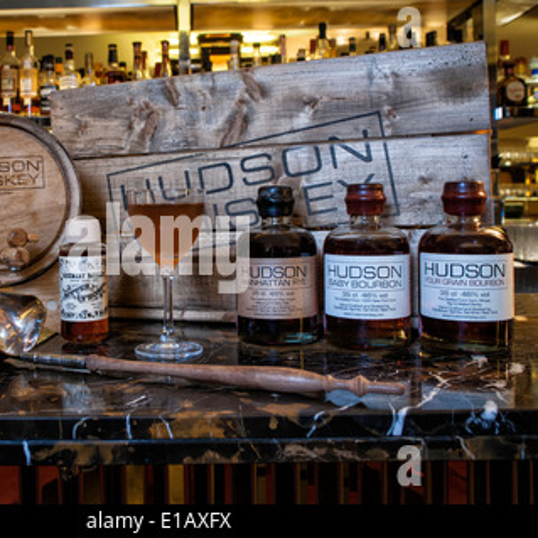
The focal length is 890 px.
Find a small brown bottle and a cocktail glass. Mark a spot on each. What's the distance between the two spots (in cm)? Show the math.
Small brown bottle: pixel (466, 277), depth: about 81.1 cm
Cocktail glass: pixel (167, 247), depth: about 91.7 cm
Offset in the image plane: about 27.1 cm
Depth offset = 91.7 - 81.1 = 10.6 cm
Total distance = sqrt(offset in the image plane^2 + depth offset^2) = sqrt(27.1^2 + 10.6^2) = 29.1 cm
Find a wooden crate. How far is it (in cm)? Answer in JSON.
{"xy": [279, 147], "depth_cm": 98.5}
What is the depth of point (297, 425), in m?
0.680
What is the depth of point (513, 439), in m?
0.674
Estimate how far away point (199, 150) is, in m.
1.016
